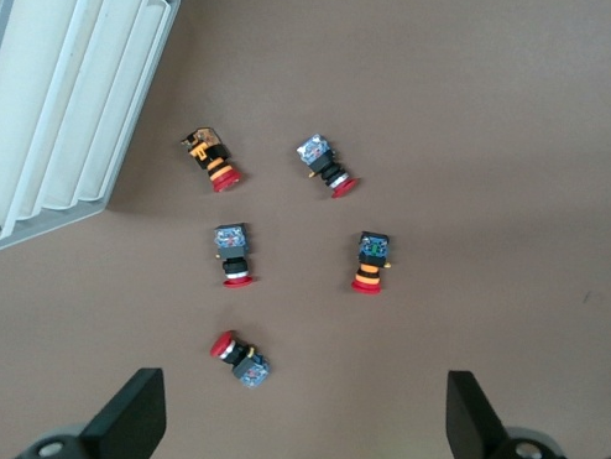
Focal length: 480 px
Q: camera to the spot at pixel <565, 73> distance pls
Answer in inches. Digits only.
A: 22.4
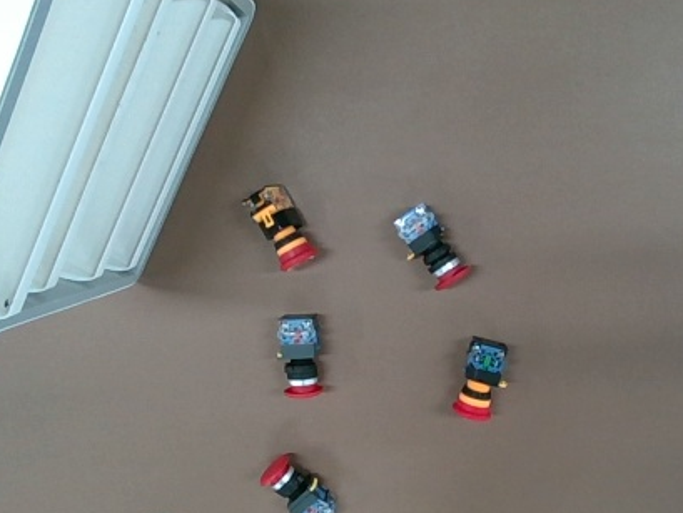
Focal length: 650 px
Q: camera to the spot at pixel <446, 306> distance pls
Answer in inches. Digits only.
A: 24.4
